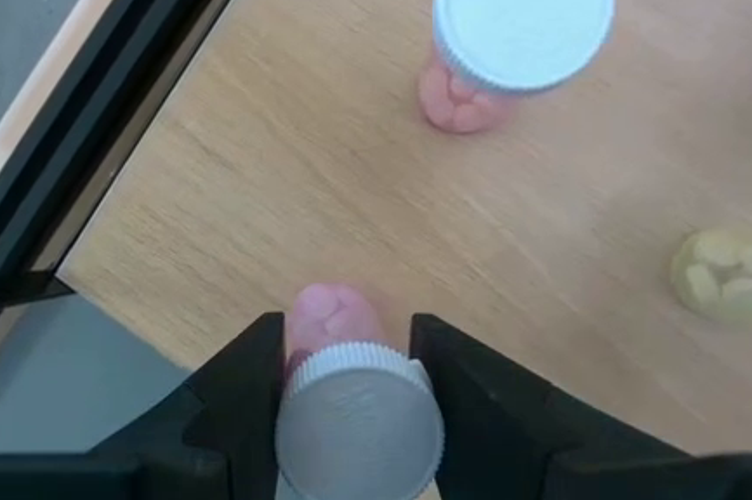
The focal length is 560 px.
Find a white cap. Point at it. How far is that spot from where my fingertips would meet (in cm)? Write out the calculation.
Where the fingertips would meet: at (350, 338), depth ~ 11.0 cm
White cap: at (360, 422), depth ~ 8.1 cm
Ahead = object depth - fingertip depth = 8.1 - 11.0 = -2.9 cm
Right of the fingertips ~ -0.1 cm
Down from the fingertips ~ 0.7 cm
Straight-line distance = sqrt(ahead**2 + right**2 + down**2) = sqrt((-2.9)**2 + (-0.1)**2 + 0.7**2) = 3.0 cm
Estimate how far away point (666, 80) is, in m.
0.15
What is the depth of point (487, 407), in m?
0.07
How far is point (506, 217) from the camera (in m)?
0.16
